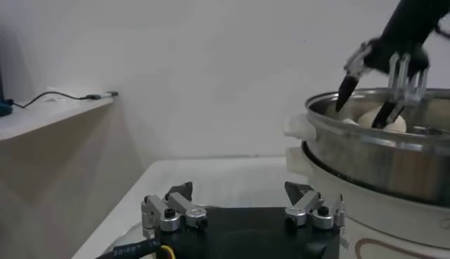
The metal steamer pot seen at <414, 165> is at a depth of 22.6 cm.
